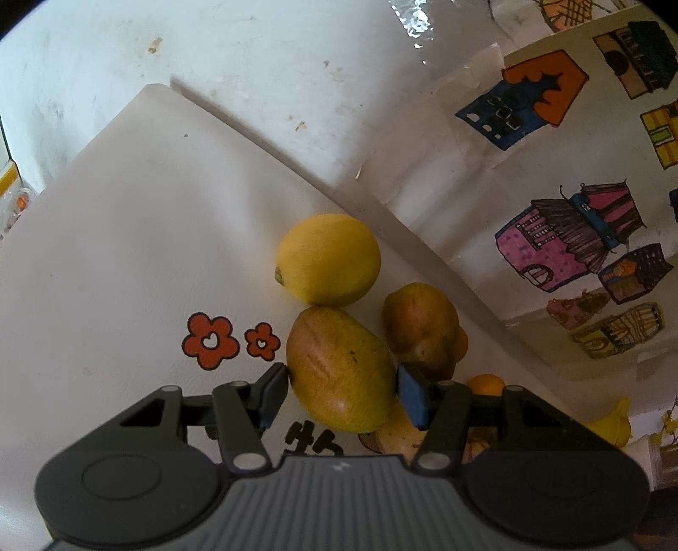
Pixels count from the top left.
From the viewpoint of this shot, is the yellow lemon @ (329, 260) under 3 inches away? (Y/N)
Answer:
N
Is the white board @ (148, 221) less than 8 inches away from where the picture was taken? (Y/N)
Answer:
Y
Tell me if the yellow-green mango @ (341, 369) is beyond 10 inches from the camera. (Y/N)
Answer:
N
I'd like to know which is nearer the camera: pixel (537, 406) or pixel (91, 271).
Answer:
pixel (537, 406)
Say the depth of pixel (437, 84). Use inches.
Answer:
around 5.7 inches
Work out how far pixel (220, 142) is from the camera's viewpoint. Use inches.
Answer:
around 7.6 inches
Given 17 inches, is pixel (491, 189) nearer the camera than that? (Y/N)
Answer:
Y
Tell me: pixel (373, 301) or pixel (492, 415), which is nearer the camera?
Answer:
pixel (492, 415)
